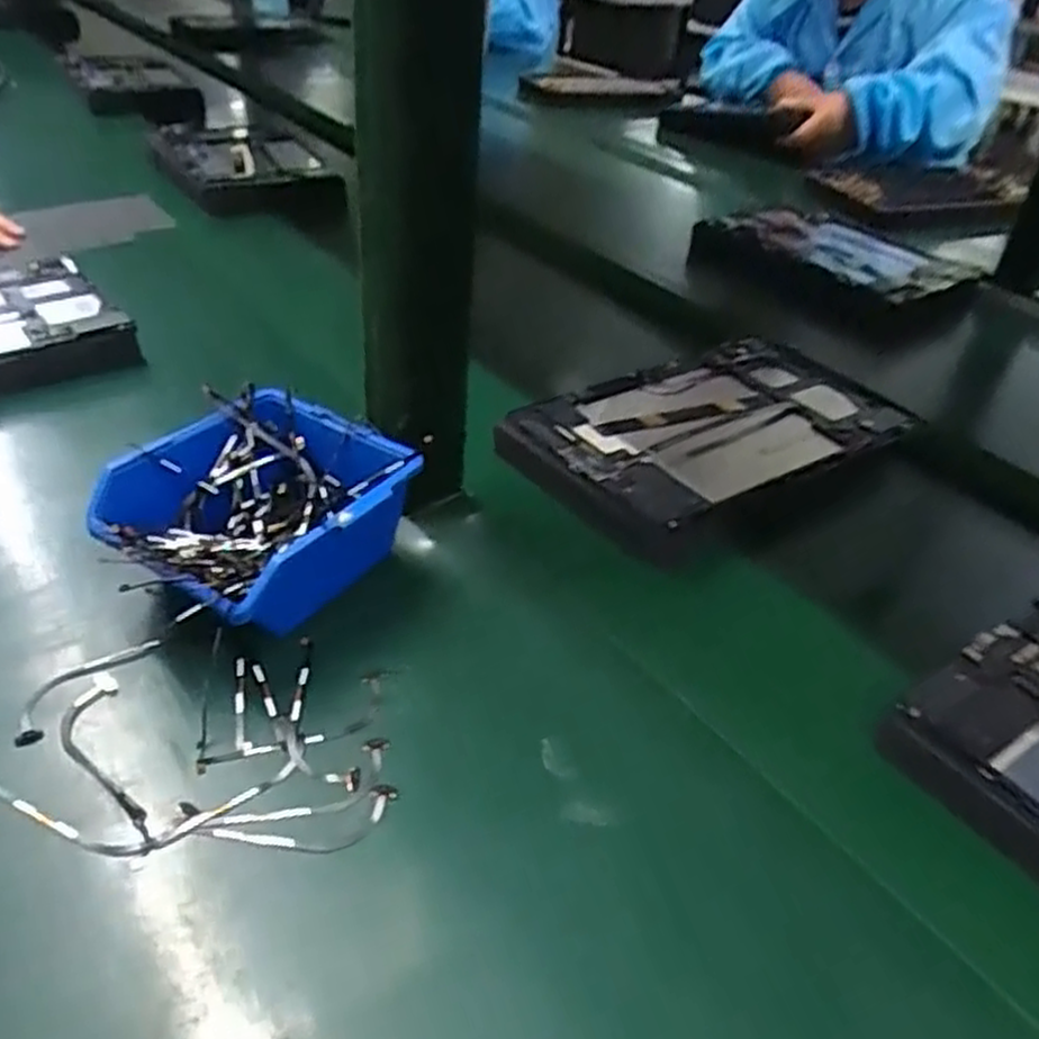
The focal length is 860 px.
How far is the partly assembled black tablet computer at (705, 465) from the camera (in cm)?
57.1
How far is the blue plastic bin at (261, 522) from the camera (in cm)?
43.1
